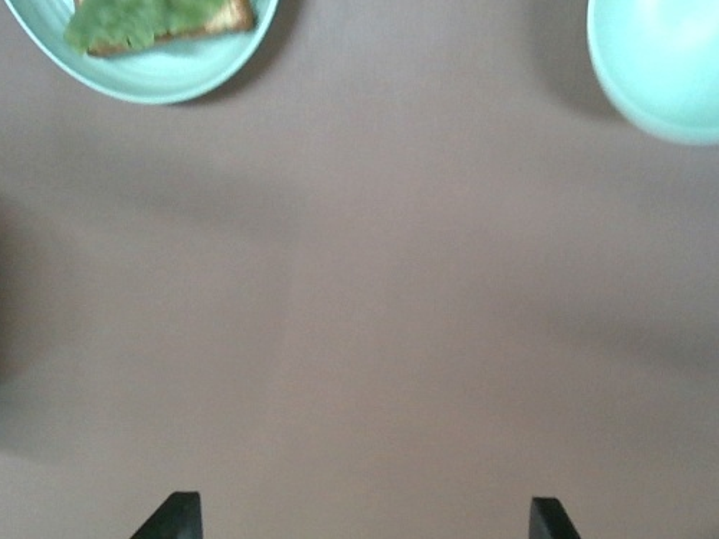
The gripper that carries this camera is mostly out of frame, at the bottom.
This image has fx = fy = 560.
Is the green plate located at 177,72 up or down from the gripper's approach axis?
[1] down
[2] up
2

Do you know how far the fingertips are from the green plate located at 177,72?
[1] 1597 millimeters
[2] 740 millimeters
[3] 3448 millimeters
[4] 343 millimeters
4

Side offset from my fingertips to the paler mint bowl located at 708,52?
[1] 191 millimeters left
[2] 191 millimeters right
2

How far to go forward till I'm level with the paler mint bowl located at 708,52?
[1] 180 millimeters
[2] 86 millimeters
1

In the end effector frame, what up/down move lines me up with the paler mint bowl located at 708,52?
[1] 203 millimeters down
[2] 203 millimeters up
2

